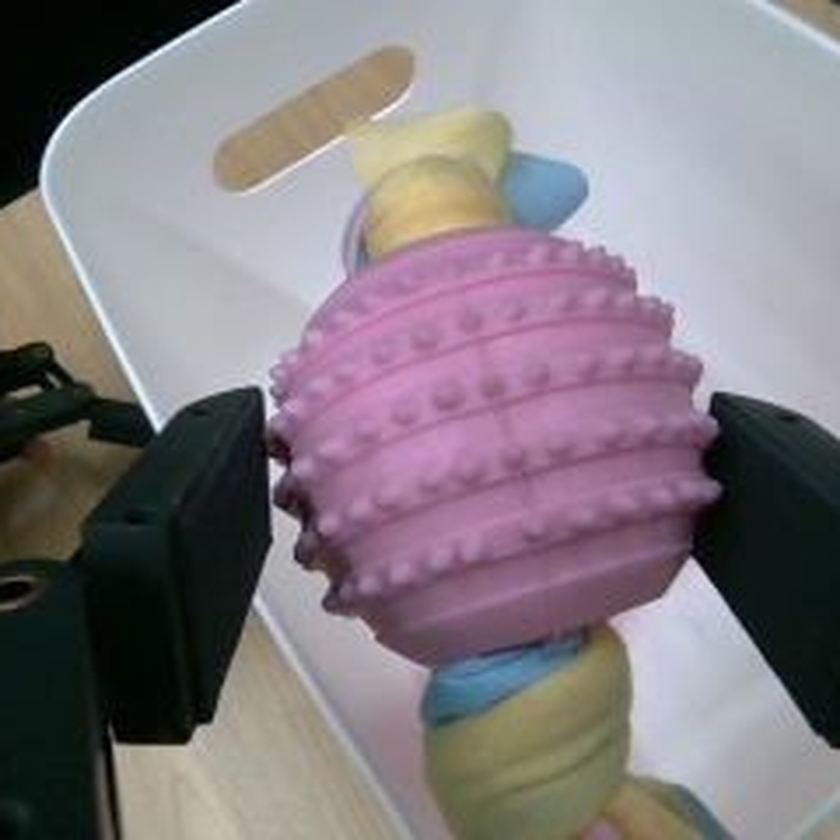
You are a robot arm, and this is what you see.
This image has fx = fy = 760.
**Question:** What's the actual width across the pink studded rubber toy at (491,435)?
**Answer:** approx. 51 millimetres

